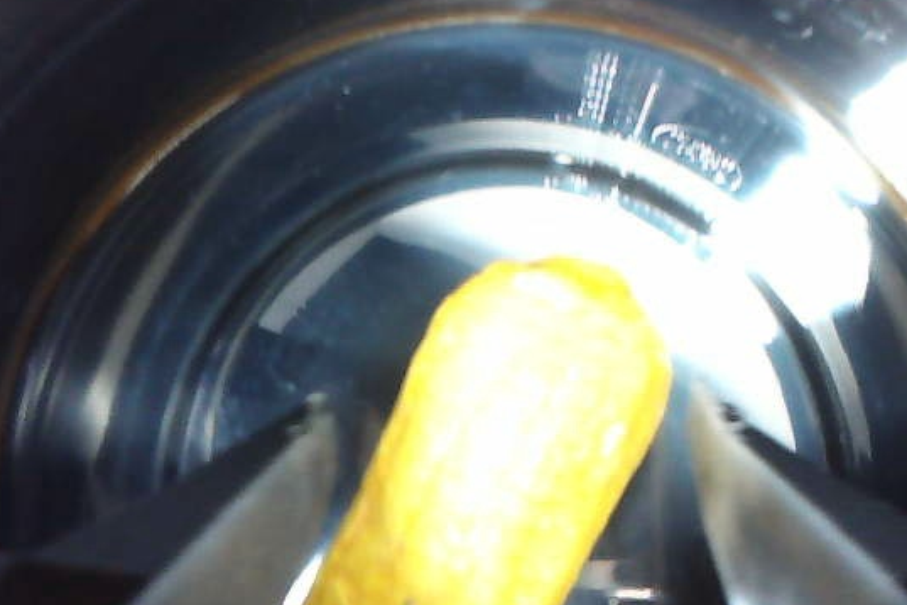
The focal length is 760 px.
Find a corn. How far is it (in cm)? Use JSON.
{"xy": [502, 460], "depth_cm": 11.1}
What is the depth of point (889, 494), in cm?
13.6
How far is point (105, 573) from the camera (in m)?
0.071
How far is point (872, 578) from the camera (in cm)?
8.1
